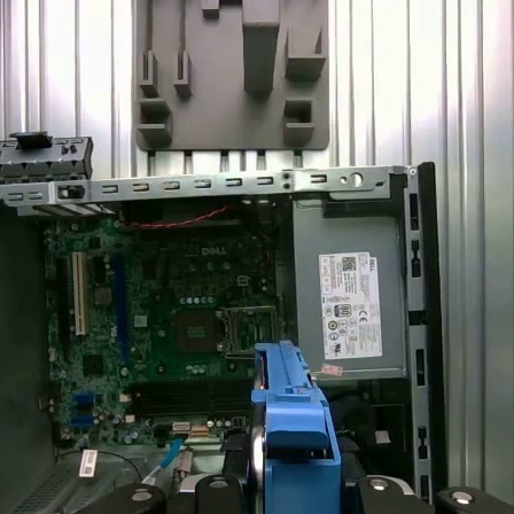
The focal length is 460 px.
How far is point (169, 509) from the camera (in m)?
0.107
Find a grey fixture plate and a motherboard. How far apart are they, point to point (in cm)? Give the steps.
Grey fixture plate: at (232, 74), depth ≈ 48.6 cm
Motherboard: at (160, 310), depth ≈ 47.3 cm
Difference in the image plane ≈ 26.4 cm
Depth difference = 48.6 - 47.3 = 1.3 cm
Total distance = √(difference in the image plane² + depth difference²) = √(26.4² + 1.3²) = 26.4 cm
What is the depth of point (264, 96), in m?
0.486
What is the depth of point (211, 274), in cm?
47.2
